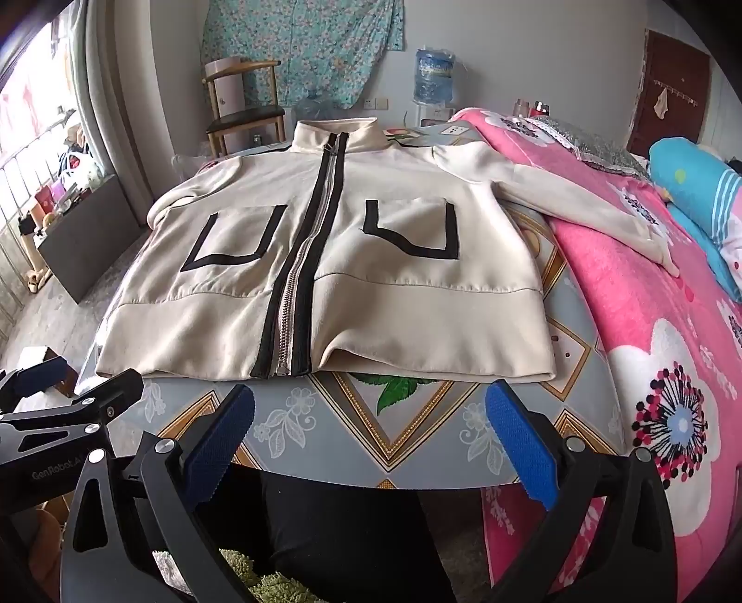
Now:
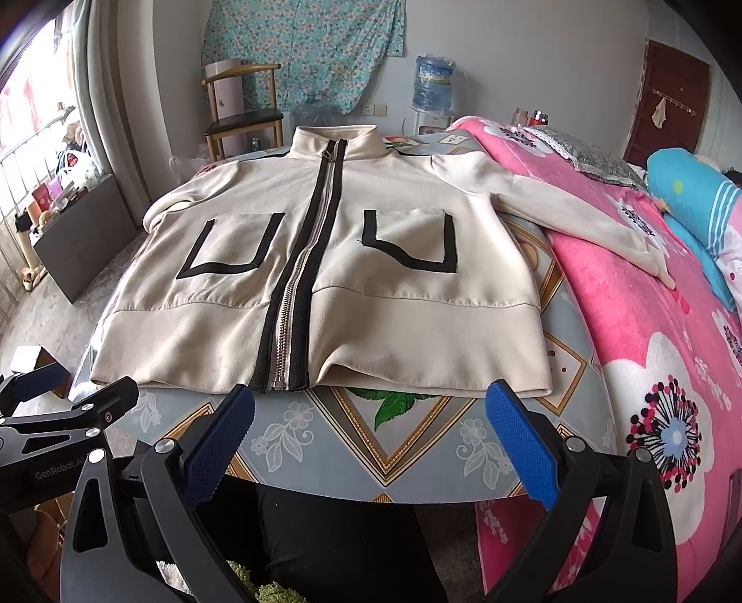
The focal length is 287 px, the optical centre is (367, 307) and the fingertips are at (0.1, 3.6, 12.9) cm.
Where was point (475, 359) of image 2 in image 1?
[478, 344]
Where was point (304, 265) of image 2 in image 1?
[307, 254]
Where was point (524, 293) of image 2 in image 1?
[526, 279]
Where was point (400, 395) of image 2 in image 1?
[402, 379]
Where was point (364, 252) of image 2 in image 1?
[365, 239]
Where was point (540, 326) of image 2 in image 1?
[542, 311]
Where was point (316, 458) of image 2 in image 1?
[318, 443]
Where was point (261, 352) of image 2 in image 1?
[264, 339]
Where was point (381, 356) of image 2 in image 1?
[383, 340]
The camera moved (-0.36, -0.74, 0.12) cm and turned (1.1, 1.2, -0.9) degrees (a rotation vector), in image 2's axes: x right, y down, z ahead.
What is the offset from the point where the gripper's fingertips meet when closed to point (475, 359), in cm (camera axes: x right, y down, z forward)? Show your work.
Match in image 1: (478, 344)
Lens distortion: small
Without the rotation = (478, 344) rotated by (-1.1, -1.2, 0.9) degrees = (471, 351)
Parallax in y = 351 - 359 = -8 px, too small to triangulate
Depth by eye ≈ 22.5 cm
Right of the camera ≈ 9.1 cm
Down from the camera ≈ 4.4 cm
Offset = (right, down, depth) - fingertips = (9.1, 4.4, 22.5) - (0.1, 3.6, 12.9) = (9.0, 0.8, 9.6) cm
Between the fingers? no
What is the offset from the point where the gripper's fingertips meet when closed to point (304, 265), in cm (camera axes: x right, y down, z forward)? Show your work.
Match in image 1: (307, 254)
Lens distortion: small
Without the rotation = (307, 254) rotated by (-1.1, -1.2, 0.9) degrees = (302, 258)
Parallax in y = 258 - 265 = -7 px, too small to triangulate
Depth by eye ≈ 28.4 cm
Right of the camera = (x - centre x) · depth / focal length = (304 - 367) · 28.4 / 287 = -6.2 cm
Down from the camera = (y - centre y) · depth / focal length = (265 - 307) · 28.4 / 287 = -4.2 cm
Offset = (right, down, depth) - fingertips = (-6.2, -4.2, 28.4) - (0.1, 3.6, 12.9) = (-6.3, -7.8, 15.5) cm
Between the fingers? no
